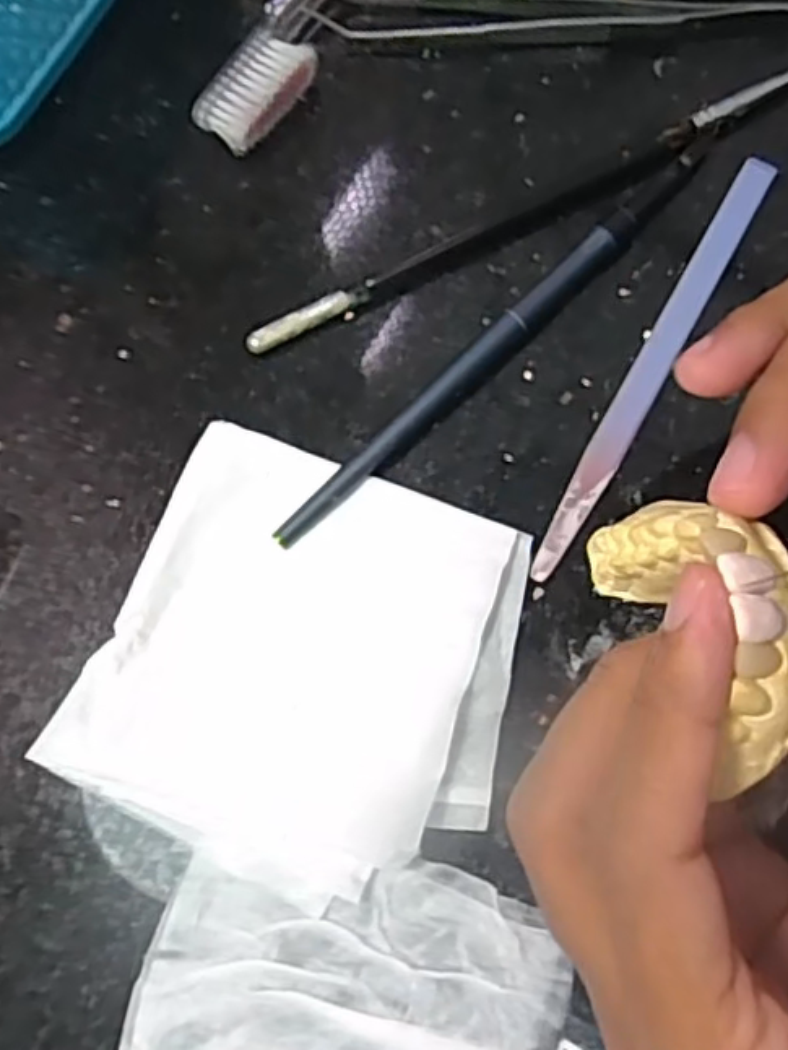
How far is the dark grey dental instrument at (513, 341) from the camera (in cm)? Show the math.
Edge pixels: (284, 546), (708, 146)
Actual span ≈ 15.6 cm
Span in the image = √((708 - 284)² + (546 - 146)²) = 583 px
Focal length ≈ 930 px
Distance = focal length · actual span / span in the image = 930 · 15.6 / 583 = 24.9 cm
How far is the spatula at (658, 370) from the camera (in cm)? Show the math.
Edge pixels: (763, 160), (534, 581)
Actual span ≈ 12.9 cm
Span in the image = √((763 - 534)² + (581 - 160)²) = 479 px
Distance = focal length · actual span / span in the image = 930 · 12.9 / 479 = 25.0 cm
